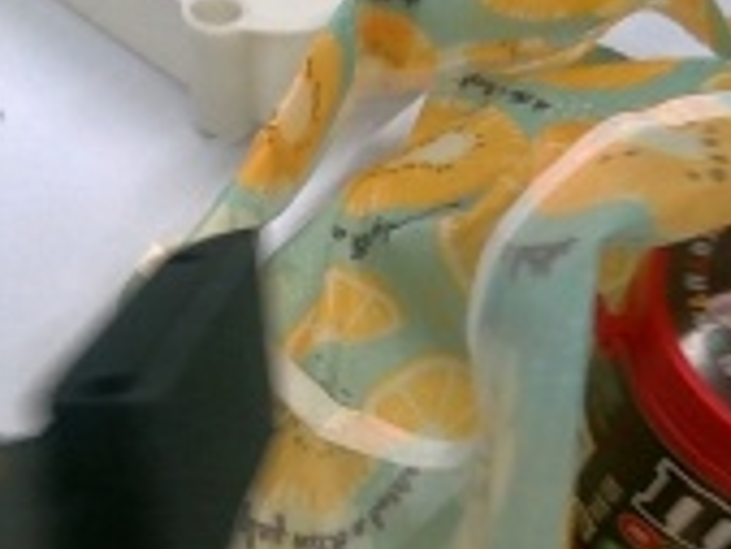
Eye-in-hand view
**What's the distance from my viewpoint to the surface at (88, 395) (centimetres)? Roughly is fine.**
8 cm

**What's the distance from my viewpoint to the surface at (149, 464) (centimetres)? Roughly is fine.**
8 cm

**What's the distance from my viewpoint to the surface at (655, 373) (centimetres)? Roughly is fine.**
15 cm

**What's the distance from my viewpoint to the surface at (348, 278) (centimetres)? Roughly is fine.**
21 cm

